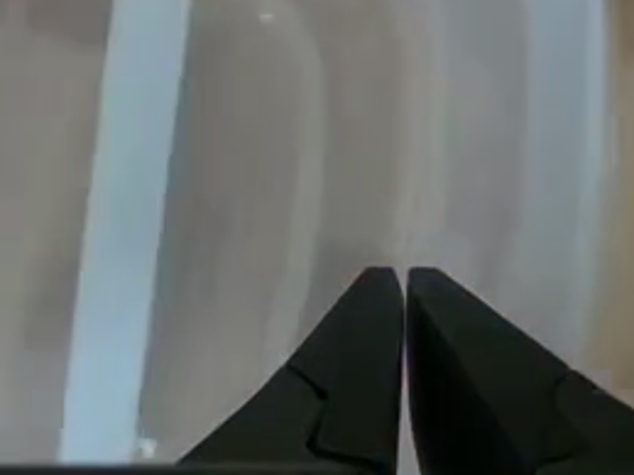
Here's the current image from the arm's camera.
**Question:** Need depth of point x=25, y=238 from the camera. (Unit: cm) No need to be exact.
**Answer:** 14

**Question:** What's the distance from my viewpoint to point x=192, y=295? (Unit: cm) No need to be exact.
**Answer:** 14

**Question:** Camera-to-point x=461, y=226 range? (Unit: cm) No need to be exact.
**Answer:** 15

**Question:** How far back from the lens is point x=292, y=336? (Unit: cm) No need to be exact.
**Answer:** 15

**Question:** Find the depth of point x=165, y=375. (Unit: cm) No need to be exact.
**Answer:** 14

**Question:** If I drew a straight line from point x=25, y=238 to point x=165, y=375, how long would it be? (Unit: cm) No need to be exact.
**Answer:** 3

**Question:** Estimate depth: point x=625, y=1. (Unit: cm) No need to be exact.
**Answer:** 13

